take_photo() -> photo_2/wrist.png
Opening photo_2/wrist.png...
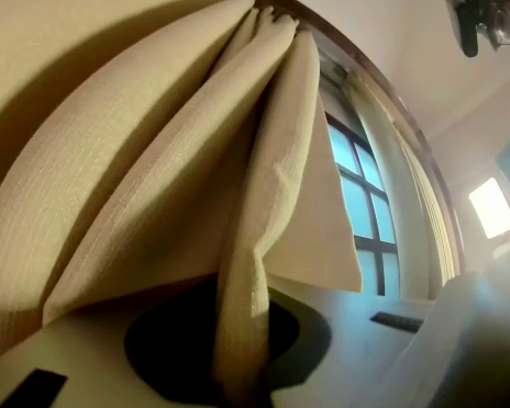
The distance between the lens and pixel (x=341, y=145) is seventy-one centimetres.
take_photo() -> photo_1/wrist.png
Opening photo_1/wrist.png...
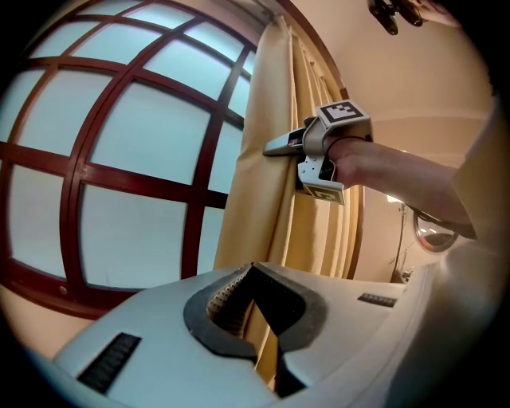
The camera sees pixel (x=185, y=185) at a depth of twenty-five centimetres.
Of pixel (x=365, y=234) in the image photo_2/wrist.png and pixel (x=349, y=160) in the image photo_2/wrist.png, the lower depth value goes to pixel (x=365, y=234) in the image photo_2/wrist.png.
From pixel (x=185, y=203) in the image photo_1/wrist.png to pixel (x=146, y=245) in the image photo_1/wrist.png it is thirteen centimetres.
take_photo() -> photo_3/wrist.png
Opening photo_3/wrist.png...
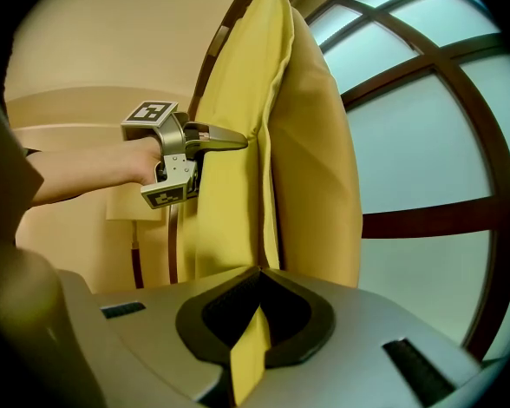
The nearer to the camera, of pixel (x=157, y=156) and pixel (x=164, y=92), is pixel (x=157, y=156).
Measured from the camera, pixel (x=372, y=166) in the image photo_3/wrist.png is nineteen centimetres away.
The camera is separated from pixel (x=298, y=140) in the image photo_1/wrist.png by eighteen centimetres.
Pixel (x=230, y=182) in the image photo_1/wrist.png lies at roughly thirty-three centimetres from the camera.
